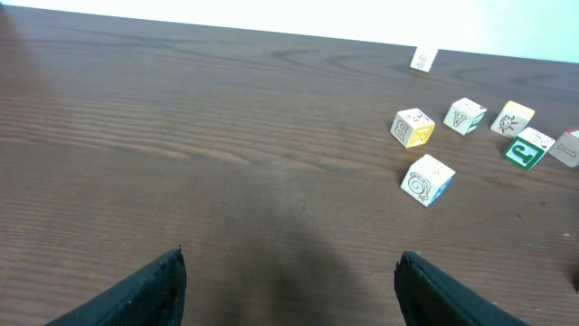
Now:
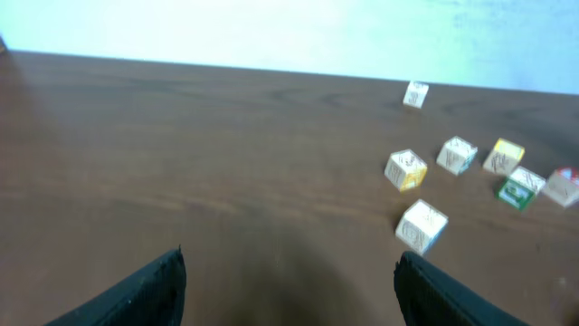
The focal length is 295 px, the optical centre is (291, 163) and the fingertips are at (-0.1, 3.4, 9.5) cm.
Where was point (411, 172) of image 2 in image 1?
[418, 128]
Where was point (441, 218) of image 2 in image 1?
[447, 171]
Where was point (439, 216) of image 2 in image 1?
[445, 170]
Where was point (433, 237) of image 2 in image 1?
[439, 188]
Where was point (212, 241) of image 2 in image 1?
[214, 188]
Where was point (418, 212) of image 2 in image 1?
[425, 164]
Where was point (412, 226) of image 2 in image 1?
[419, 176]
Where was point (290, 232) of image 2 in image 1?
[295, 182]
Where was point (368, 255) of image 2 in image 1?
[373, 206]
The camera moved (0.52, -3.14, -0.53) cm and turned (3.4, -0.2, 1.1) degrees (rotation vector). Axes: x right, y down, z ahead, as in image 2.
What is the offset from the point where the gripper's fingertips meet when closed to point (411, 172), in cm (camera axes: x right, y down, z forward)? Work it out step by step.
Match in image 1: (418, 128)
Lens distortion: small
Without the rotation = (418, 128) rotated by (-3.4, 0.2, -1.1) degrees = (418, 143)
Shift in y = 143 − 172 = -29 px
Pixels from centre = 143 − 163 = -20 px
Depth = (focal length × move down − pixels from centre × move ahead) / shift = (295 × (-3.14) − (-20) × (-0.53)) / (-29) = (-926.3 − 10.6) / (-29) = -936.9 / (-29) = 32.3 cm
Right of the camera = (x − centre x) × depth / focal length = (411 − 291) × 32.3 / 295 = 13.1 cm
Down from the camera = (y − centre y) × depth / focal length = (172 − 163) × 32.3 / 295 = 1.0 cm
From the fingertips = (right, down, depth) − fingertips = (13.1, 1.0, 32.3) − (-0.1, 3.4, 9.5) = (13.2, -2.4, 22.8) cm
Between the fingers? no
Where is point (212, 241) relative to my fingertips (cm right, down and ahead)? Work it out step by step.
Match in image 1: (214, 188)
Lens distortion: small
Without the rotation = (214, 188) rotated by (-3.4, 0.2, -1.1) degrees = (215, 207)
Shift in y = 207 − 241 = -34 px
Pixels from centre = 207 − 163 = 44 px
Depth = (focal length × move down − pixels from centre × move ahead) / shift = (295 × (-3.14) − 44 × (-0.53)) / (-34) = (-926.3 − (-23.32)) / (-34) = -902.98 / (-34) = 26.6 cm
Right of the camera = (x − centre x) × depth / focal length = (212 − 291) × 26.6 / 295 = -7.1 cm
Down from the camera = (y − centre y) × depth / focal length = (241 − 163) × 26.6 / 295 = 7.0 cm
From the fingertips = (right, down, depth) − fingertips = (-7.1, 7.0, 26.6) − (-0.1, 3.4, 9.5) = (-7.0, 3.6, 17.1) cm
Between the fingers? no
